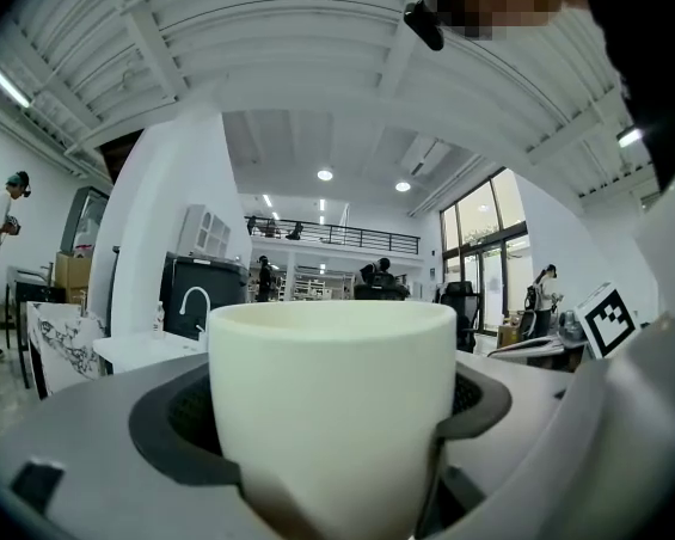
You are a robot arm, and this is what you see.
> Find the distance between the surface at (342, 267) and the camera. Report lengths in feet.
about 24.3 ft
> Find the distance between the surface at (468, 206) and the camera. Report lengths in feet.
about 15.9 ft
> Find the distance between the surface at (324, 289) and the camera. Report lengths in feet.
about 24.0 ft
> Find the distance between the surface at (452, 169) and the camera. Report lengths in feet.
about 15.3 ft
